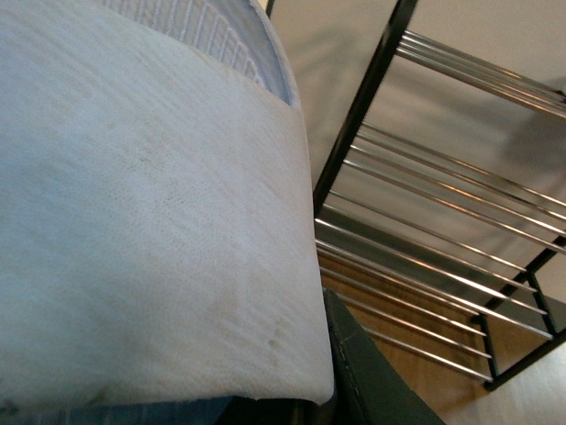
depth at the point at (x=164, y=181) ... 6.2cm
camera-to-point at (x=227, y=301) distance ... 6.1cm
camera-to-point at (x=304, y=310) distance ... 7.1cm
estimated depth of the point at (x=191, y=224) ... 6.2cm
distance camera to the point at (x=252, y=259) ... 6.5cm
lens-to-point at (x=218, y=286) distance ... 6.1cm
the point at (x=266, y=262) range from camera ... 6.7cm
